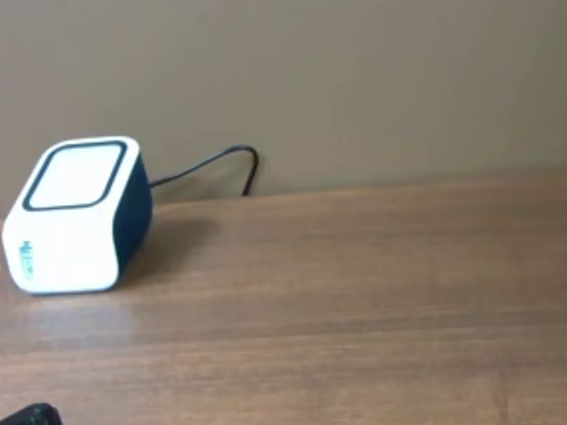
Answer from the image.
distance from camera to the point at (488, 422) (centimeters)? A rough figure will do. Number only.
33
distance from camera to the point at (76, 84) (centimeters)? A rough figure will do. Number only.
63
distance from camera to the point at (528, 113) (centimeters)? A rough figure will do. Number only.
58
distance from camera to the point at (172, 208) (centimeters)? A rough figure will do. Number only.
65
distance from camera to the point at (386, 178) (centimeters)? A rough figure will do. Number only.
63
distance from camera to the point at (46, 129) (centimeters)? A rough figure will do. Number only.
66
